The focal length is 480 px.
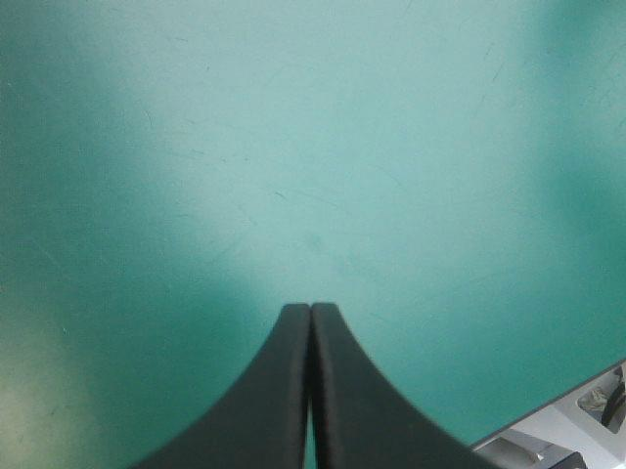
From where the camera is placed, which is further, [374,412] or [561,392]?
[561,392]

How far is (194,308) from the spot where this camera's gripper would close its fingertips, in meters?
0.19

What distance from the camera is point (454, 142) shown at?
339 mm

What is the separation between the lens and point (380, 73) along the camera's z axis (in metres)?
0.34

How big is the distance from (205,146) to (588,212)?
0.27m

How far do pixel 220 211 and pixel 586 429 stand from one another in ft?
1.47

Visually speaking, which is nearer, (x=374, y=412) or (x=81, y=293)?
(x=374, y=412)

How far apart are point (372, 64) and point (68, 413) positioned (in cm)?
28.7

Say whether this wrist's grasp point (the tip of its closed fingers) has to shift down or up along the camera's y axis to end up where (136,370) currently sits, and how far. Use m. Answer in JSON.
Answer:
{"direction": "down", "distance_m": 0.062}

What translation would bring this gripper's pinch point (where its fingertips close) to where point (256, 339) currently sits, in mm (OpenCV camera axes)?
(-34, 48, 178)

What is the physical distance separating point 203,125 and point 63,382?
0.562ft

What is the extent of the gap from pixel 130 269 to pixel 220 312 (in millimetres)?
60

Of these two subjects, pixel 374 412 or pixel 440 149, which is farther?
pixel 440 149

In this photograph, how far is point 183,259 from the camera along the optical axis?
0.30 m

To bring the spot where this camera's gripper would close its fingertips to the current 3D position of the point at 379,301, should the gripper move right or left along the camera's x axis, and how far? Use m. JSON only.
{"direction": "right", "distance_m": 0.044}

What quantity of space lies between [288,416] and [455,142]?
0.30 meters

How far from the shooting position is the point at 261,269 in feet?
1.00

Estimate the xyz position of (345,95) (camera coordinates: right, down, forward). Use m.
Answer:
(0.025, -0.079, 0.330)

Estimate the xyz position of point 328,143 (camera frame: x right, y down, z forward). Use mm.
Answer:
(13, -45, 323)

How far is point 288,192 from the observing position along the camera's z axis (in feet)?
1.03

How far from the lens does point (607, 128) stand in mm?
361

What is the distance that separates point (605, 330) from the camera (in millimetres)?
337

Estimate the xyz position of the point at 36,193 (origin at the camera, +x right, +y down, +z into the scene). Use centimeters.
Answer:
(-16.1, -1.0, 28.8)

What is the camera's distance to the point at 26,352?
0.28 metres

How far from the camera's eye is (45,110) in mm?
295
